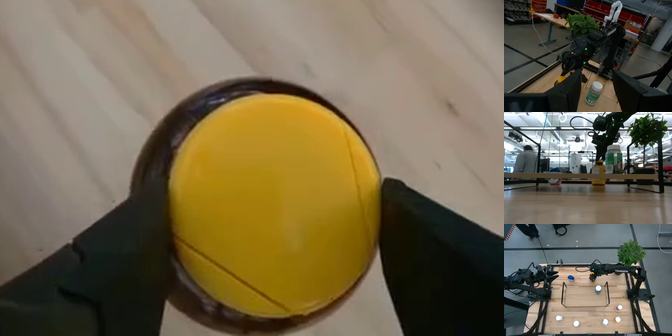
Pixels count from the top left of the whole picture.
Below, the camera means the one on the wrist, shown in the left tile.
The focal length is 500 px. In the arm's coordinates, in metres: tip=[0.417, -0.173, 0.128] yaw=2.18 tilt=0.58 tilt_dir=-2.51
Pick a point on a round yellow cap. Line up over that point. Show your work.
Round yellow cap: at (274, 211)
Going straight down, the gripper lands at: (280, 201)
Error right in the image ≈ -0.002 m
Error up in the image ≈ -0.002 m
Image right, in the arm's axes = (cos(yaw), sin(yaw)) = (cos(2.18), sin(2.18)) = (-0.572, 0.820)
Image up, in the arm's axes = (-sin(yaw), cos(yaw)) = (-0.820, -0.572)
Move = error right × image right + error up × image up = -0.002 × (-0.572, 0.820) + (-0.002) × (-0.820, -0.572) = (0.003, 0.000) m
Target = tip + move = (0.417, -0.173) + (0.003, 0.000) = (0.420, -0.173) m
Length of the move = √(0.003² + 0.000²) = 0.003 m
Lined up to begin with (within 0.02 m)? 0.003 < 0.02, so yes
